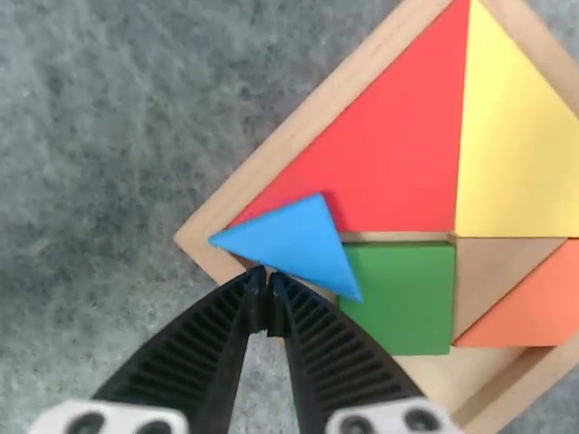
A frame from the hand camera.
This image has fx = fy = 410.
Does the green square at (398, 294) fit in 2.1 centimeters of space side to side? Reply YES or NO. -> NO
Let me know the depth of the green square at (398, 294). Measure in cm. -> 12.7 centimeters
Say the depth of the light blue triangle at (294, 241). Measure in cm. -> 12.4 centimeters
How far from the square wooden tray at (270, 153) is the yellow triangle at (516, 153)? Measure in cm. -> 7.3 centimeters
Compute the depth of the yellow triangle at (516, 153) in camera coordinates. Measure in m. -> 0.121 meters
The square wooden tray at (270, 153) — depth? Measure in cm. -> 12.2 centimeters
